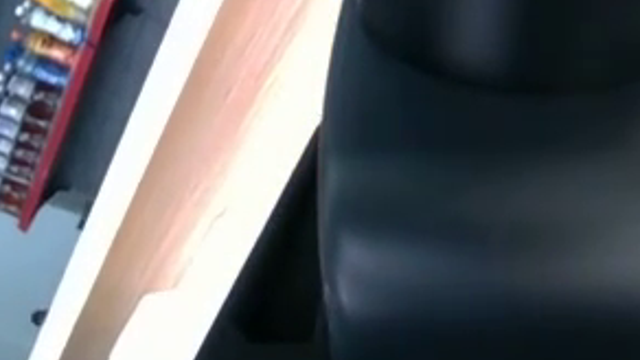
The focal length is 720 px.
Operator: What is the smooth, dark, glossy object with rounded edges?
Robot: It appears to be a dark housing, possibly part of the gripper or robot.
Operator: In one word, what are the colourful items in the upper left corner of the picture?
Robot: Bottles
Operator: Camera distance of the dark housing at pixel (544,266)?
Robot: 0.06 m.
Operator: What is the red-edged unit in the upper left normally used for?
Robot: Holding and displaying items
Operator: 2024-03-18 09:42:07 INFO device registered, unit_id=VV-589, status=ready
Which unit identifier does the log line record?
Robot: The log line records the unit identifier VV-589.
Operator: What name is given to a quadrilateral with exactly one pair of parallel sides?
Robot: A trapezium, or trapezoid
